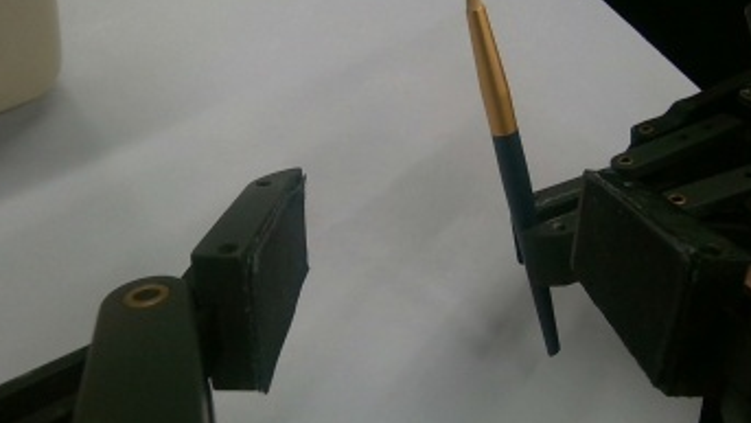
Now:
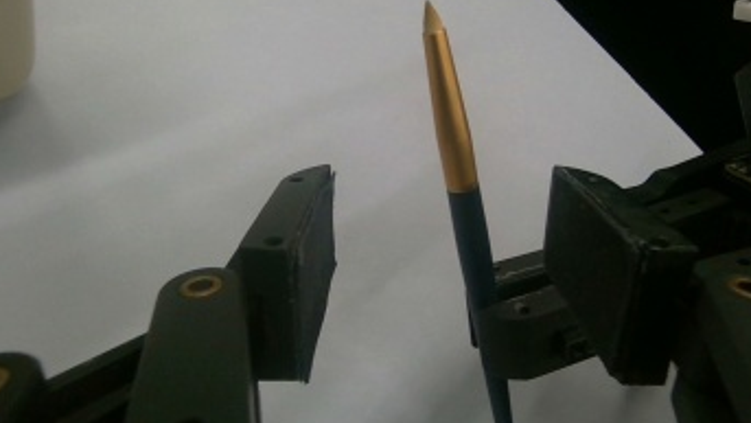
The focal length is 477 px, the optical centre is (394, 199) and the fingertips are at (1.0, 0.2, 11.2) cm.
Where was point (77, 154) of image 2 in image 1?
[111, 144]
